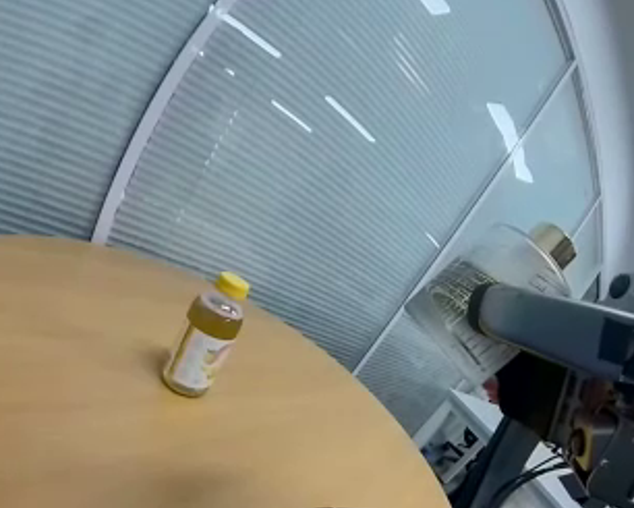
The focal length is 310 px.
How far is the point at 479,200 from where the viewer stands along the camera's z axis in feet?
4.198

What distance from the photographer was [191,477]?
25.3cm

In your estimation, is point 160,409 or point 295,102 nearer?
point 160,409

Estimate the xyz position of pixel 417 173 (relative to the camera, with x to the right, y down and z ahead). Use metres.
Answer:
(0.338, -0.289, 1.091)

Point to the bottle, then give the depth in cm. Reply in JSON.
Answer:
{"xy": [206, 341], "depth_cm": 35.9}

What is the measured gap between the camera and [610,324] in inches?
3.85

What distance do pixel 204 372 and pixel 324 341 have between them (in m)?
0.860

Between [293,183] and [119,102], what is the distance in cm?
47.1

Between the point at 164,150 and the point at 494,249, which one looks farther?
the point at 164,150

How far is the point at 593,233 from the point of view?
2.044 m

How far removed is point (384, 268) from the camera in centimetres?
119.3

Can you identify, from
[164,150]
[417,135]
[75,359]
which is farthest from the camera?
[417,135]

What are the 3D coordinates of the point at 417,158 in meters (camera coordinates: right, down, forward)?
(0.330, -0.332, 1.067)

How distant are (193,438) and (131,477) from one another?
0.096m

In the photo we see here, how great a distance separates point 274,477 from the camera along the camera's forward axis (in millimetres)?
309

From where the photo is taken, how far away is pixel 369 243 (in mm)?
1116

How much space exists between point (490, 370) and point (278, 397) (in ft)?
1.393

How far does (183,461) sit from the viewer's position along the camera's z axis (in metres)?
0.268
